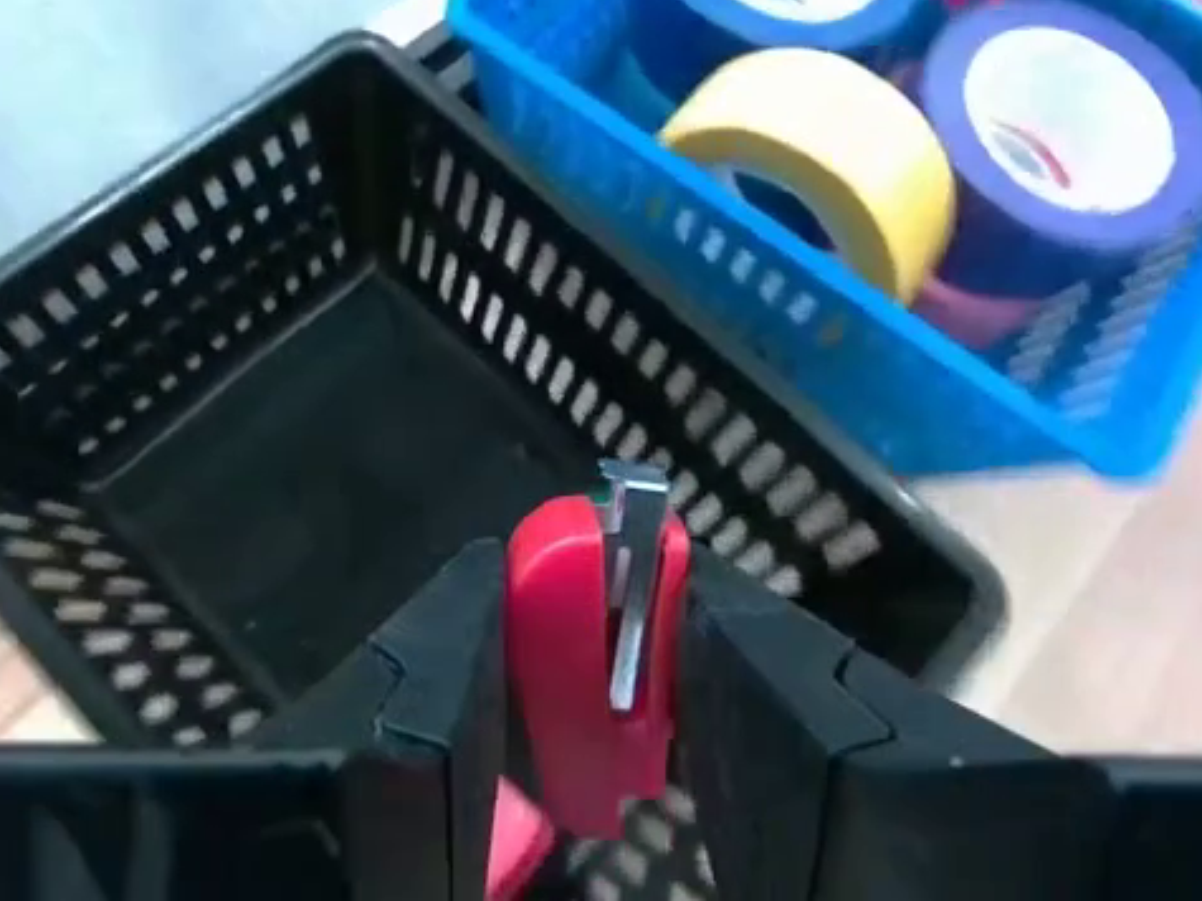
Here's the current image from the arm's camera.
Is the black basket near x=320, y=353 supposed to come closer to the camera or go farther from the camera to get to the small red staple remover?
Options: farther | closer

closer

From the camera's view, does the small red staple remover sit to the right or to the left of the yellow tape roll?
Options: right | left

left

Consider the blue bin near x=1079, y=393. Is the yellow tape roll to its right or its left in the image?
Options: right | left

left

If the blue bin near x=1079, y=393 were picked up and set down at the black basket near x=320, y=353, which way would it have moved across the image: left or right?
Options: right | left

left

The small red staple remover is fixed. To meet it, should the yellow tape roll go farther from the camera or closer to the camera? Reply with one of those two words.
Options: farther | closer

closer

